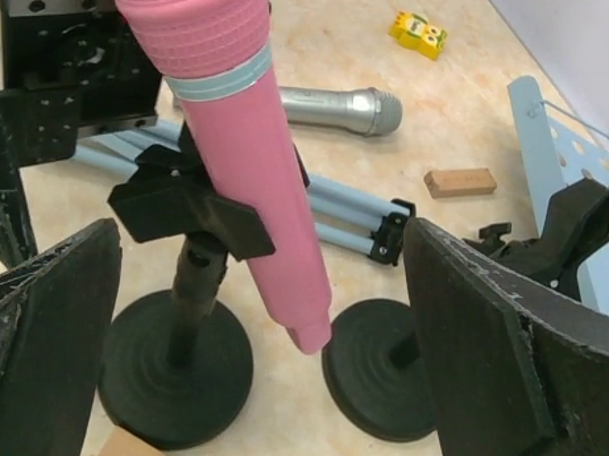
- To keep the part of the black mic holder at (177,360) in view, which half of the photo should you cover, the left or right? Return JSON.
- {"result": "right"}
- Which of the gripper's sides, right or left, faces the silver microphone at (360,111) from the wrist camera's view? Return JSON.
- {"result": "right"}
